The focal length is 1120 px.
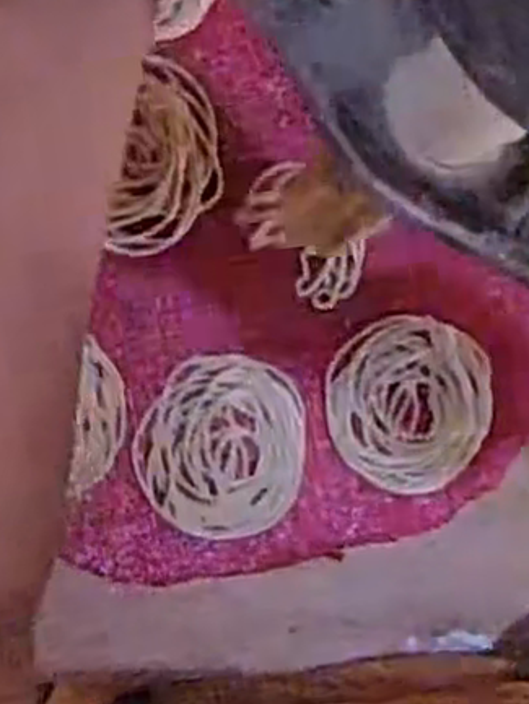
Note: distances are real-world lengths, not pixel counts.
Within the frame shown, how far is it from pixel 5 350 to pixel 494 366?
0.783 ft

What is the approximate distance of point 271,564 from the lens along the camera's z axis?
0.478 meters

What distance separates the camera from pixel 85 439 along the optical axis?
0.457 metres

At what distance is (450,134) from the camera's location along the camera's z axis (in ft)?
1.100

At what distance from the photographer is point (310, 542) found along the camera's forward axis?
48.5cm

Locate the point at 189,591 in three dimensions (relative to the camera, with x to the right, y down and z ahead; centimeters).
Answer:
(-3.1, 10.1, 46.8)

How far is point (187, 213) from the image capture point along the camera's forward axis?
475 mm

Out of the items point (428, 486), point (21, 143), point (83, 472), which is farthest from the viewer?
point (428, 486)

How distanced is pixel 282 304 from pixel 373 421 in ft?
0.216

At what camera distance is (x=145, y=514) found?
1.524ft

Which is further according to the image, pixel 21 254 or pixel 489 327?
pixel 489 327

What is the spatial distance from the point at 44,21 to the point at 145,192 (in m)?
0.131

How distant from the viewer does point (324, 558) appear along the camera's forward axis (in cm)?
48.7

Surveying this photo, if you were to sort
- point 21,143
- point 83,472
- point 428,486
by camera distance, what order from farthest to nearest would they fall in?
1. point 428,486
2. point 83,472
3. point 21,143

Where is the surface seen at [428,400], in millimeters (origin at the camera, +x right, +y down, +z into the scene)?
(73, 22, 503)

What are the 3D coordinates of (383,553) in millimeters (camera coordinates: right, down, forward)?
(52, 89, 496)

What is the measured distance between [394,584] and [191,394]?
125mm

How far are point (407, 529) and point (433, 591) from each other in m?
0.031

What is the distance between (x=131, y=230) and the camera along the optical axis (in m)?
0.467

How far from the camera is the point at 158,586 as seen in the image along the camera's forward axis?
46.3 cm

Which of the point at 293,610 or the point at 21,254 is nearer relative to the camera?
the point at 21,254

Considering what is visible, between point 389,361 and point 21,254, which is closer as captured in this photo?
point 21,254

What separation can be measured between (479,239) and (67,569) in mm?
219
